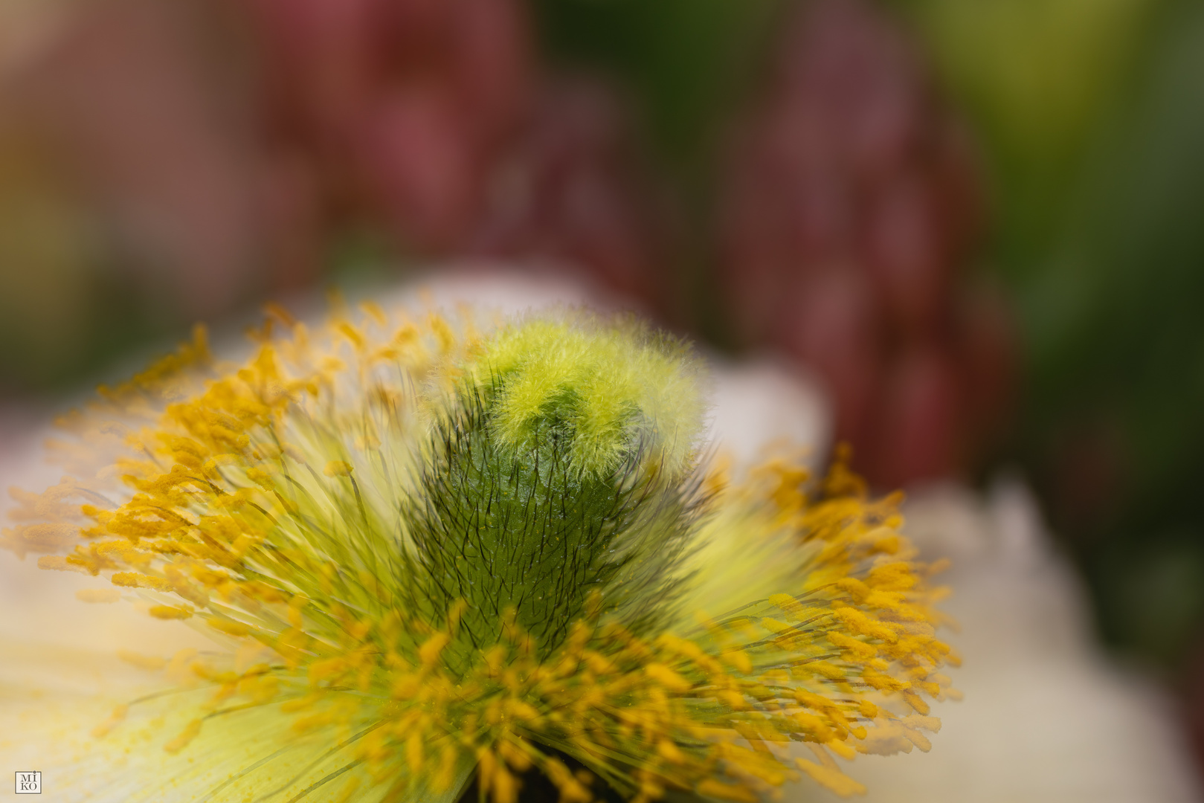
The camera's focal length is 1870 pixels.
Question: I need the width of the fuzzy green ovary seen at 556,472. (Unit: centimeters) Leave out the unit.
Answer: 1

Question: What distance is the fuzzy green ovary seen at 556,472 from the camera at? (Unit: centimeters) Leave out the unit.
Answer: 7

